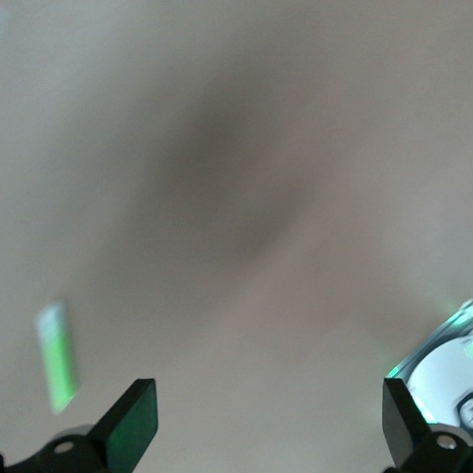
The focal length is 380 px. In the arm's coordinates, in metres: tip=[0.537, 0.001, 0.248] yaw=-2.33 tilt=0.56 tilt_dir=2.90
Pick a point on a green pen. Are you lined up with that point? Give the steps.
Green pen: at (57, 357)
Spot straight below the gripper: (204, 174)
Error right in the image ≈ -0.182 m
Error up in the image ≈ -0.174 m
Image right, in the arm's axes = (cos(yaw), sin(yaw)) = (cos(-2.33), sin(-2.33)) = (-0.688, -0.725)
Image up, in the arm's axes = (-sin(yaw), cos(yaw)) = (0.725, -0.688)
Move = error right × image right + error up × image up = -0.182 × (-0.688, -0.725) + (-0.174) × (0.725, -0.688) = (-0.001, 0.252) m
Target = tip + move = (0.537, 0.001) + (-0.001, 0.252) = (0.536, 0.253) m
Length of the move = √((-0.001)² + 0.252²) = 0.252 m
Lined up (within 0.02 m)? 0.252 ≥ 0.02, so no
